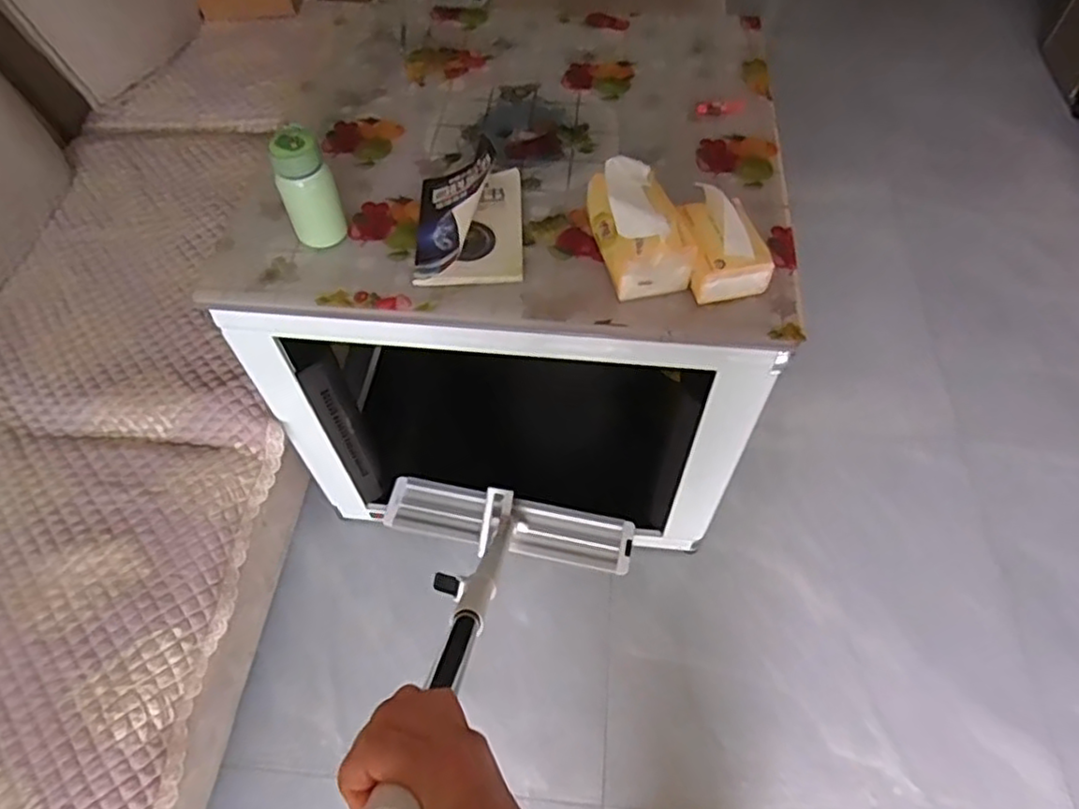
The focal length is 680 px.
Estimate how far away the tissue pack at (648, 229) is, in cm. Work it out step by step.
Endpoints: (611, 157), (666, 294)
True size ≈ 18.9 cm
Size in pixels = sqrt((666 - 611)^2 + (294 - 157)^2) = 148 px
Depth = focal length * true size / size in pixels = 680 * 18.9 / 148 = 86.8 cm
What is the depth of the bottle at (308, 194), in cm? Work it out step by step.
Endpoints: (283, 126), (330, 248)
True size ≈ 17.3 cm
Size in pixels = sqrt((330 - 283)^2 + (248 - 126)^2) = 131 px
Depth = focal length * true size / size in pixels = 680 * 17.3 / 131 = 89.8 cm
